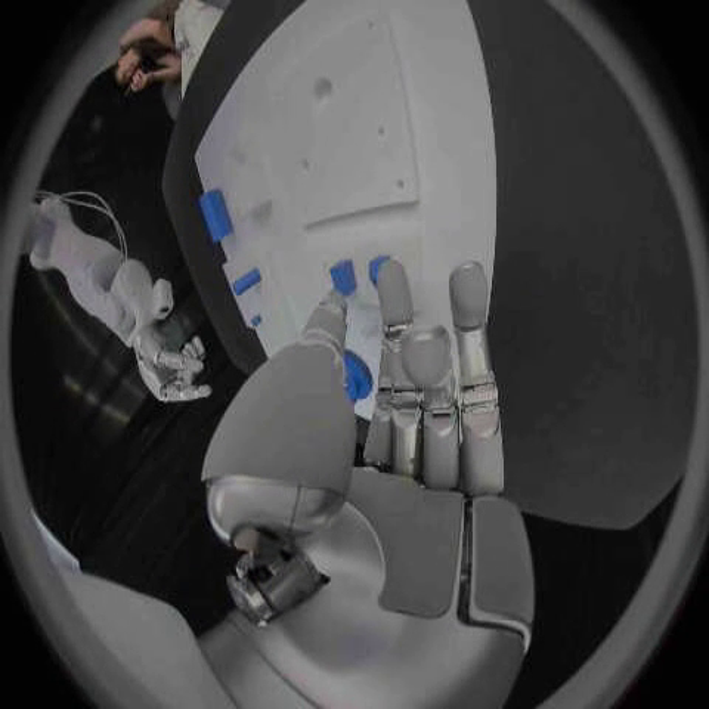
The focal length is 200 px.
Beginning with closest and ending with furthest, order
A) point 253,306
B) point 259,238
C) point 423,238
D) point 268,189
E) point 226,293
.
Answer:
point 423,238, point 268,189, point 259,238, point 253,306, point 226,293

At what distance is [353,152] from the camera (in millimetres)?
109

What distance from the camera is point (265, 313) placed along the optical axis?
0.951 feet

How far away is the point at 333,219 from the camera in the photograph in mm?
154

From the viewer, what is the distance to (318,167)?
0.13 meters

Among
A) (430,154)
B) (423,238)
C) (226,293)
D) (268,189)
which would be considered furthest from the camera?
(226,293)

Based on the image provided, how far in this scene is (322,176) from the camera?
0.427ft

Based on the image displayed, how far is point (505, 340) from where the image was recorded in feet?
0.43

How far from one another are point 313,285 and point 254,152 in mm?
131

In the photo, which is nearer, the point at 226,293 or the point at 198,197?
the point at 198,197

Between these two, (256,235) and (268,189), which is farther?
(256,235)

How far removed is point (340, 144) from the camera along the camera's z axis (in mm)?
110

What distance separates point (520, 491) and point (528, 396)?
0.516 feet

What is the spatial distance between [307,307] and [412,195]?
0.528 feet

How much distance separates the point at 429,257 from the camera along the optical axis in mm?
130

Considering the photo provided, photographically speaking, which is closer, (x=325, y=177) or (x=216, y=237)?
(x=325, y=177)

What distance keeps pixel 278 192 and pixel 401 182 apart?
0.423ft

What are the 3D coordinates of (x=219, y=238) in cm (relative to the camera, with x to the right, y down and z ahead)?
(-19.4, -13.2, 22.3)

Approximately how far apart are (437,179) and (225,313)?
0.54m

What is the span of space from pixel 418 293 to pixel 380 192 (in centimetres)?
6.7

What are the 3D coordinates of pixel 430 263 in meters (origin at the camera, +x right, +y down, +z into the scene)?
(0.053, -0.053, 0.132)

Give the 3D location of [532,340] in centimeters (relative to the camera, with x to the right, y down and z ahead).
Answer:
(13.3, -0.9, 11.5)

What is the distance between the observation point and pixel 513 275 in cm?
10.5
